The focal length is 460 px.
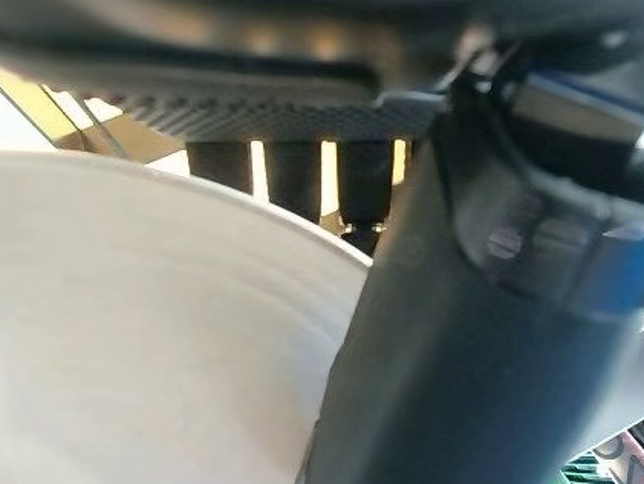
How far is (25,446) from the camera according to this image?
0.464 ft

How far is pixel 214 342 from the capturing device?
134 millimetres

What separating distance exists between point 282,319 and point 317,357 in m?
0.015

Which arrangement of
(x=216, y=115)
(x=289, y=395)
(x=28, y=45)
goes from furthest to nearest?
(x=289, y=395) → (x=216, y=115) → (x=28, y=45)

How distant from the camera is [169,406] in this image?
0.144 m

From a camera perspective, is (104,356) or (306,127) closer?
(306,127)

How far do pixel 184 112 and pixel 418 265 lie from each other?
44 mm

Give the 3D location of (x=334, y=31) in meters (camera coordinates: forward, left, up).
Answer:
(0.050, -0.001, 0.022)

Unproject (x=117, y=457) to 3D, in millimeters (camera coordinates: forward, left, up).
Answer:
(146, 65, -68)

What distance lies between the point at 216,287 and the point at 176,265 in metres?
0.011

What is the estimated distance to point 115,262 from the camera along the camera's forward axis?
0.126 metres

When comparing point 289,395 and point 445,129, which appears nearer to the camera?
point 445,129

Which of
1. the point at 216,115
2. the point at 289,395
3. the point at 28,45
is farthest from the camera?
the point at 289,395

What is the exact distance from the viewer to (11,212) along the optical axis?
120mm

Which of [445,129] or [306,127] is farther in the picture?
[306,127]

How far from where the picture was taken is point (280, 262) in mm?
118

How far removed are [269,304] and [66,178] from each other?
5.6cm

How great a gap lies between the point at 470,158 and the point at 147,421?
0.439 ft

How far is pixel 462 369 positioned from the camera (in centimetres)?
6.1

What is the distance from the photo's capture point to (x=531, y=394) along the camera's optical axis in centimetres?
5.9

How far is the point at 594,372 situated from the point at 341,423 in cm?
4.0

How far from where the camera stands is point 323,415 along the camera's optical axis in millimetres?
86

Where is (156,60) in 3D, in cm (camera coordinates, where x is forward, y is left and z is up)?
(5.4, 1.8, 2.0)
